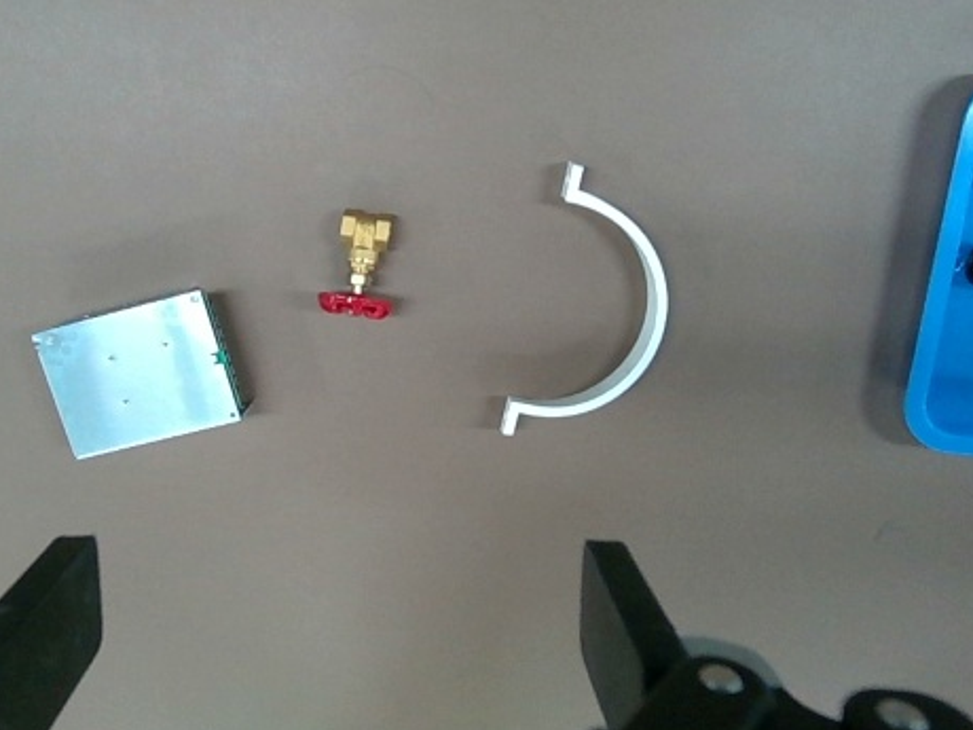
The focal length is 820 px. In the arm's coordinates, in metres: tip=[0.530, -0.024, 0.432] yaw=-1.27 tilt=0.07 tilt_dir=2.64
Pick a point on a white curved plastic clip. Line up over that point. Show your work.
White curved plastic clip: pixel (635, 362)
Spot straight below the gripper: (410, 277)
Gap right in the image ~ 0.159 m
Gap up in the image ~ -0.059 m
Image right, in the arm's axes = (cos(yaw), sin(yaw)) = (cos(-1.27), sin(-1.27)) = (0.296, -0.955)
Image up, in the arm's axes = (-sin(yaw), cos(yaw)) = (0.955, 0.296)
Move = gap right * image right + gap up * image up = 0.159 * (0.296, -0.955) + (-0.059) * (0.955, 0.296) = (-0.009, -0.169) m
New position = tip + move = (0.530, -0.024) + (-0.009, -0.169) = (0.521, -0.193) m
Distance to move = sqrt((-0.009)**2 + (-0.169)**2) = 0.169 m
Lined up already (within 0.02 m)? 0.169 >= 0.02, so no
